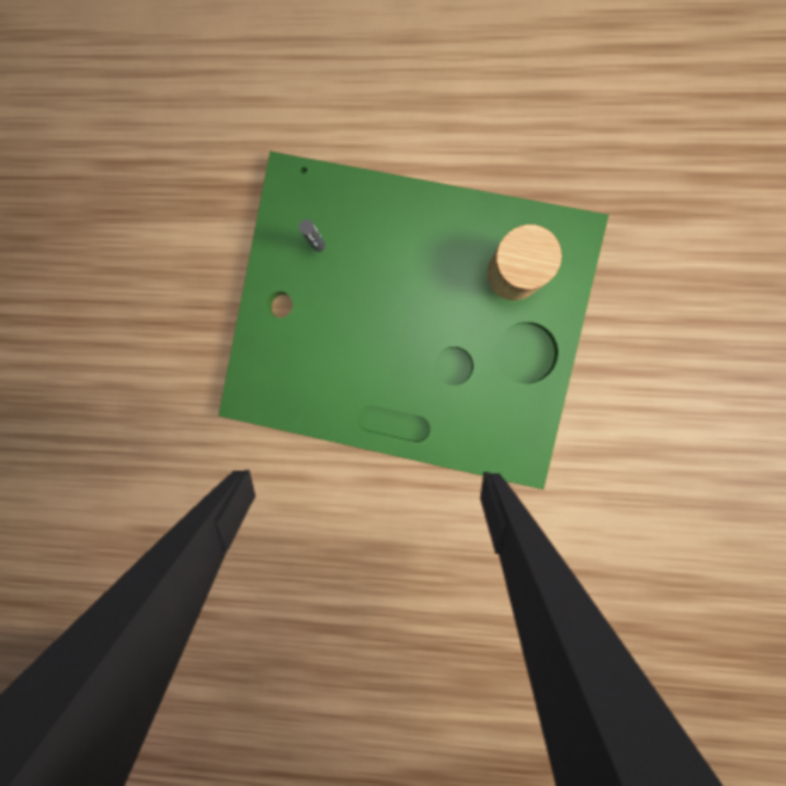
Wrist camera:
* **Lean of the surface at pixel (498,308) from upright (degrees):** 90
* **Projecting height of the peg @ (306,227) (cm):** 2.7
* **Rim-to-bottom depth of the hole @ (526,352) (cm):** 0.7
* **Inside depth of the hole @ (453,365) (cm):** 0.7
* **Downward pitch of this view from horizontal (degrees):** 86
